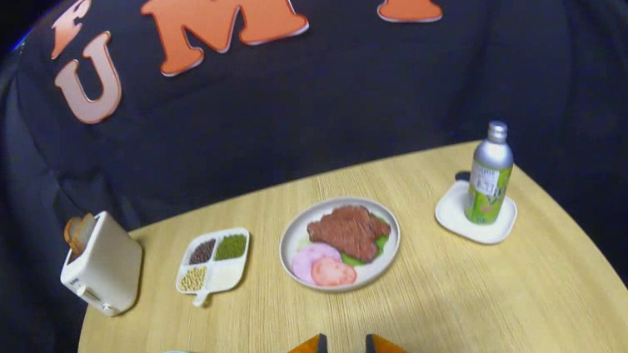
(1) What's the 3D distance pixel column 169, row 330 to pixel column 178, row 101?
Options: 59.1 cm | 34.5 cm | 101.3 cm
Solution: 59.1 cm
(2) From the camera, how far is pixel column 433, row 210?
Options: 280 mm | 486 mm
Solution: 486 mm
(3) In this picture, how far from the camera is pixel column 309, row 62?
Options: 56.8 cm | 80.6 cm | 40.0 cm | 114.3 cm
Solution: 56.8 cm
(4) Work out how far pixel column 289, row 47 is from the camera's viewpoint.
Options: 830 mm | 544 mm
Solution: 544 mm
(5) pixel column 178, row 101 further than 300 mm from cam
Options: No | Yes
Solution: Yes
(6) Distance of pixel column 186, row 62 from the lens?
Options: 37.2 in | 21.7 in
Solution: 21.7 in
